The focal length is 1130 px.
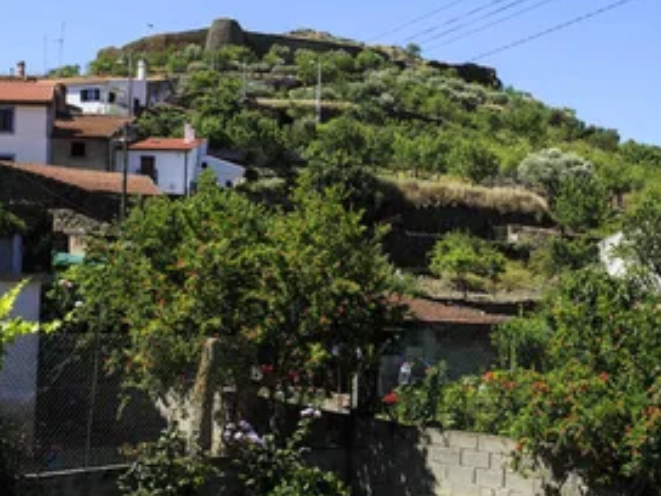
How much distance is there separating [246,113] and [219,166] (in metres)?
8.62

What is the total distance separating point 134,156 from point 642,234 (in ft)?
72.6

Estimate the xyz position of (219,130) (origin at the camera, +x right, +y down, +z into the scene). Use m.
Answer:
(-5.30, -5.71, 55.70)

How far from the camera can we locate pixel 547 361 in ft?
46.6

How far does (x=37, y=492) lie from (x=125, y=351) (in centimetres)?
460

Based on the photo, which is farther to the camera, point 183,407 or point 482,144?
point 482,144

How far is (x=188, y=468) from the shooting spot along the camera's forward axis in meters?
13.9

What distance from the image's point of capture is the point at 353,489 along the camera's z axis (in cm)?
1714

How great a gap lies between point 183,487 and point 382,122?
58.6 metres

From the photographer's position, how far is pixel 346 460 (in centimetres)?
1720

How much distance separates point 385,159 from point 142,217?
4139 centimetres

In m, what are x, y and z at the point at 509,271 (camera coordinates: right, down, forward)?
(7.70, 1.00, 48.46)

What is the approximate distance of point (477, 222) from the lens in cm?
5421

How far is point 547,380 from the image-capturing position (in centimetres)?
1306

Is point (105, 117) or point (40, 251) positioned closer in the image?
point (40, 251)

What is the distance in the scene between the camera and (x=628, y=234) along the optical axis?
45366 mm

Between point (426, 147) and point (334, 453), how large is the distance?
4495cm

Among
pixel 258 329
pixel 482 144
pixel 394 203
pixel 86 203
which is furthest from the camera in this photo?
pixel 482 144

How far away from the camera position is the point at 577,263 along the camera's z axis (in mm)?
46999

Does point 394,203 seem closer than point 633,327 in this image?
No

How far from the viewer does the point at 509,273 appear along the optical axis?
158ft

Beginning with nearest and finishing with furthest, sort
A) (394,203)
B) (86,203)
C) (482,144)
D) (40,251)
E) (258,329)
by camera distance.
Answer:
(258,329) < (40,251) < (86,203) < (394,203) < (482,144)

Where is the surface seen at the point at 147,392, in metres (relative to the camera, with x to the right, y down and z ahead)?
(-2.86, 2.27, 18.26)
